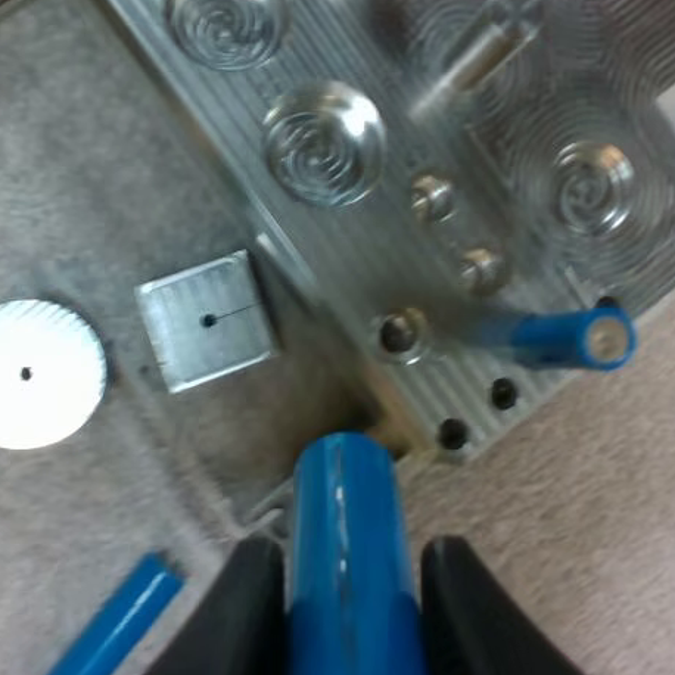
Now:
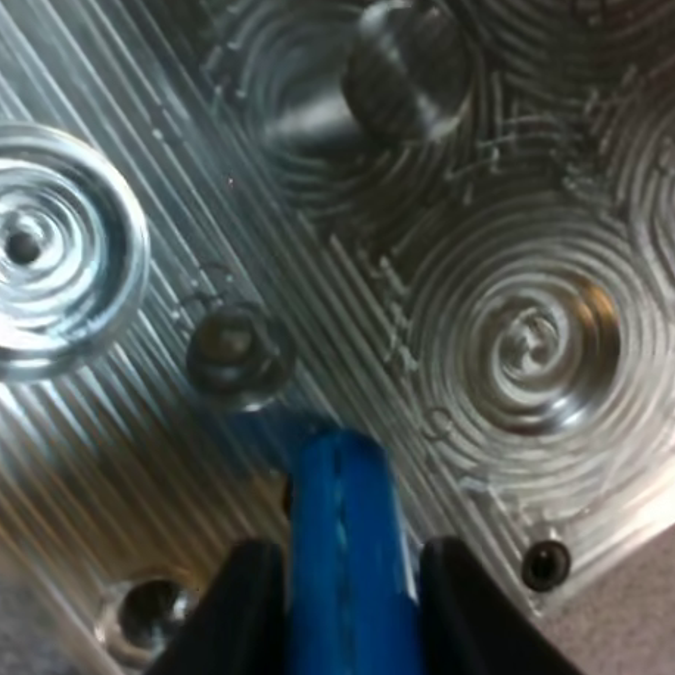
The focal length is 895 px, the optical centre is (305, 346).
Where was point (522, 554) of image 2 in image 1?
[594, 304]
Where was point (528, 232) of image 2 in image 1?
[575, 123]
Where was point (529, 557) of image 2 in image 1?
[598, 305]
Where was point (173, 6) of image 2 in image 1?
[390, 24]
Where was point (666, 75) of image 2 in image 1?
[637, 40]
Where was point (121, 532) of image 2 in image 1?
[380, 288]
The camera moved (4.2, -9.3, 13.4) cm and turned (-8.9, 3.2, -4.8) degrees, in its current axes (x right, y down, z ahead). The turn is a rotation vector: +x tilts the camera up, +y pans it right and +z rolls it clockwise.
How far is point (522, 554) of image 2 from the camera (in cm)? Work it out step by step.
Same point in image 1: (594, 304)
Lens distortion: small
Corrected for the turn = (594, 304) rotated by (8.9, -3.2, 4.8) degrees = (552, 187)
Parallax in y = 187 - 554 = -367 px
Pixels from centre = 187 - 346 = -159 px
Depth = (focal length * move down - pixels from centre * move ahead) / parallax = (895 * (-9.3) - (-159) * 13.4) / (-367) = (-8323.5 - (-2130.6)) / (-367) = -6192.9 / (-367) = 16.9 cm
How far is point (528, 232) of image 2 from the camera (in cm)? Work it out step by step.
Same point in image 1: (575, 123)
Lens distortion: small
Corrected for the turn = (575, 123) rotated by (8.9, -3.2, 4.8) degrees = (558, -4)
Parallax in y = -4 - 232 = -236 px
Pixels from centre = -4 - 346 = -350 px
Depth = (focal length * move down - pixels from centre * move ahead) / parallax = (895 * (-9.3) - (-350) * 13.4) / (-236) = (-8323.5 - (-4690)) / (-236) = -3633.5 / (-236) = 15.4 cm
